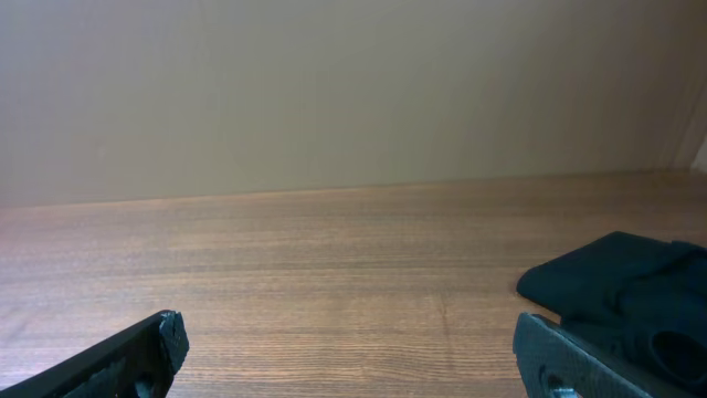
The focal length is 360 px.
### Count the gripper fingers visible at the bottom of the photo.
There are two gripper fingers visible.

### Please estimate how far the plain beige wall at (330, 90) lies from pixel (164, 195). (in millimeters)
The distance of the plain beige wall at (330, 90) from pixel (164, 195) is about 361mm.

### the depth at pixel (610, 113) (millimeters)?
Pixel (610, 113) sits 553mm from the camera.

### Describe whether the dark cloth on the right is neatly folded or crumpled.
The dark cloth is crumpled.

### Which one is less deep in the scene, pixel (328, 332) or the plain beige wall at (330, 90)?
Between pixel (328, 332) and the plain beige wall at (330, 90), the lens is nearest to pixel (328, 332).

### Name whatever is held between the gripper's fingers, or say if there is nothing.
Nothing

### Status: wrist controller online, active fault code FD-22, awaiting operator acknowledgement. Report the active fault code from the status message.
FD-22

### Find the depth of pixel (164, 195). (in millimeters)
In this image, the depth of pixel (164, 195) is roughly 649mm.

